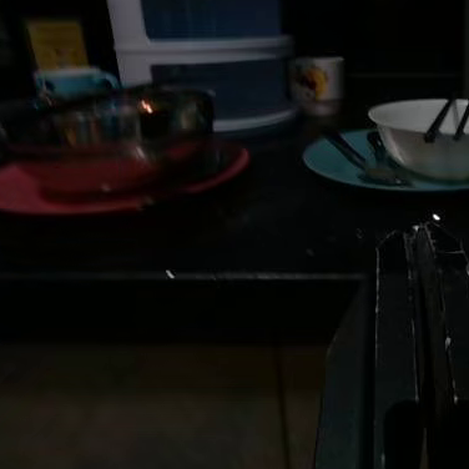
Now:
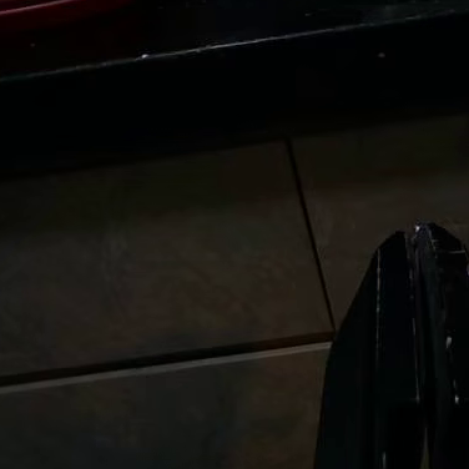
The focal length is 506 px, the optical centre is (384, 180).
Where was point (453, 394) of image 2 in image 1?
on the gripper
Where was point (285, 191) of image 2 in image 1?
[267, 389]
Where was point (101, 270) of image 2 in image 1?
[89, 432]
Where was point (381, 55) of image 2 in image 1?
hidden
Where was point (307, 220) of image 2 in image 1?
[283, 416]
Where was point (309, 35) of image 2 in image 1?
[305, 279]
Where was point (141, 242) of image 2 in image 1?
[132, 413]
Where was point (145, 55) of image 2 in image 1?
[170, 273]
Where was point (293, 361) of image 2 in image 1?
out of view
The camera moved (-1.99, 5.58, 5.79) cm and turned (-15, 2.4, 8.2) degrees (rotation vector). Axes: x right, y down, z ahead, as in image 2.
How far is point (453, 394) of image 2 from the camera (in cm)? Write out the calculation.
Match in image 1: it moves with the camera, so can't triangulate
Depth: about 6.5 cm
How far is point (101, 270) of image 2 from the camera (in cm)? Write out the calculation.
Match in image 1: (89, 432)
Lens distortion: too large to triangulate
Depth: about 33.4 cm
